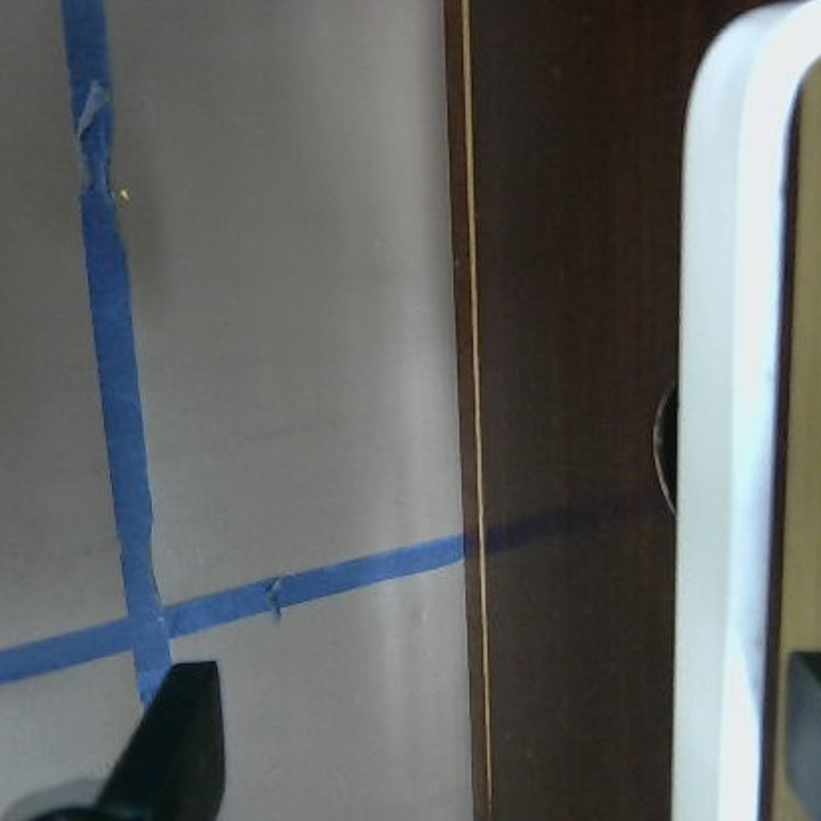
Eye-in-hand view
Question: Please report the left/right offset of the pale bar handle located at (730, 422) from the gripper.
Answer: Right by 3.2cm.

